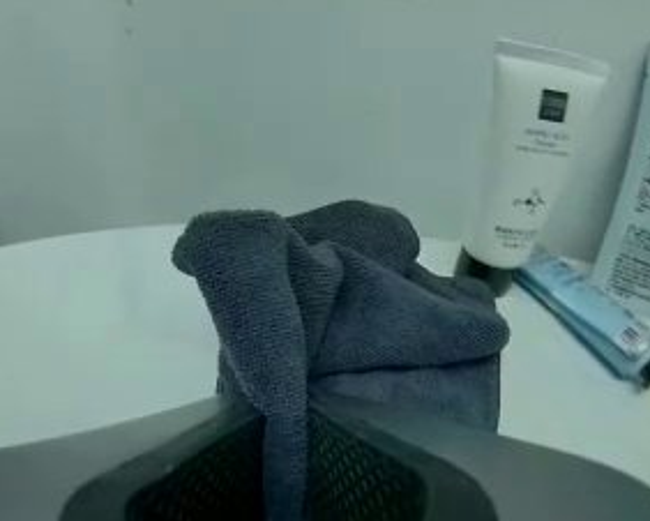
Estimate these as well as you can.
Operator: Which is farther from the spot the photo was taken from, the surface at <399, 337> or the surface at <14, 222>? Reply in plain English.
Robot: The surface at <14, 222> is more distant.
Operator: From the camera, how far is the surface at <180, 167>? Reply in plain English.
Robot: The camera is 315 millimeters from the surface at <180, 167>.
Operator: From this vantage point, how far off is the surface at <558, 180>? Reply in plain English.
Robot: 137 millimeters, roughly.
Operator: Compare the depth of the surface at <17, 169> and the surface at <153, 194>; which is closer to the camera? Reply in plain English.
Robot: The surface at <153, 194> is nearer the lens.
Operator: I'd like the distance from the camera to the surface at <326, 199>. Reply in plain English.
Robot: I'd say 269 millimeters.
